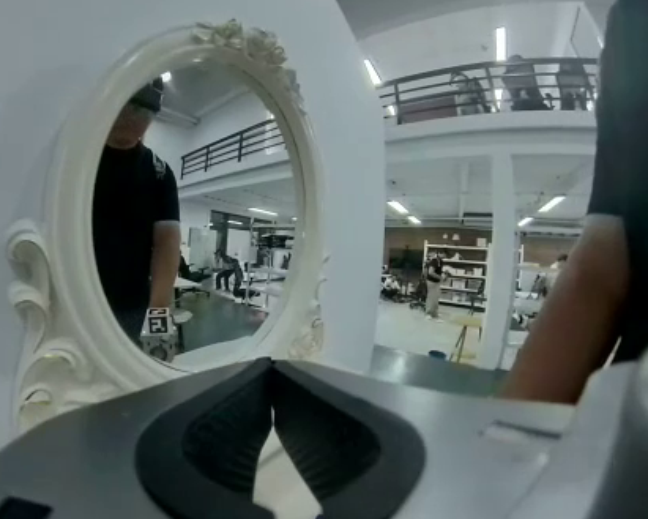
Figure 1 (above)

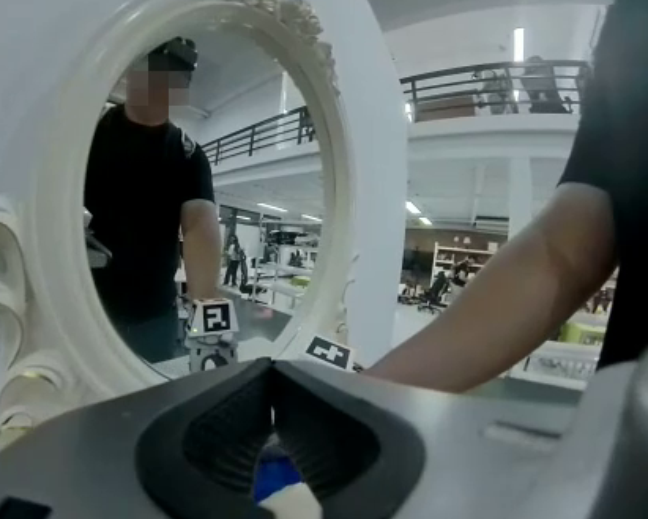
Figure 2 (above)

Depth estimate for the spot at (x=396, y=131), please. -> Approximately 100.0 cm.
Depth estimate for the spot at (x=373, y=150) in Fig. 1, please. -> Looks like 108.4 cm.
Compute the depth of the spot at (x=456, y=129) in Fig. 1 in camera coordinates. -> That's 253.9 cm.
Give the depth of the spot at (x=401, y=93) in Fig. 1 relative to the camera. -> About 304.5 cm from the camera.
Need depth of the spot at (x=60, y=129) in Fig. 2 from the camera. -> 9.5 cm from the camera.
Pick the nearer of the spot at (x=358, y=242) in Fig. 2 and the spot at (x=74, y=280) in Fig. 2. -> That's the spot at (x=74, y=280) in Fig. 2.
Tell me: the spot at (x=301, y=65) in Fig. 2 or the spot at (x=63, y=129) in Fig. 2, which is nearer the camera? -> Closer: the spot at (x=63, y=129) in Fig. 2
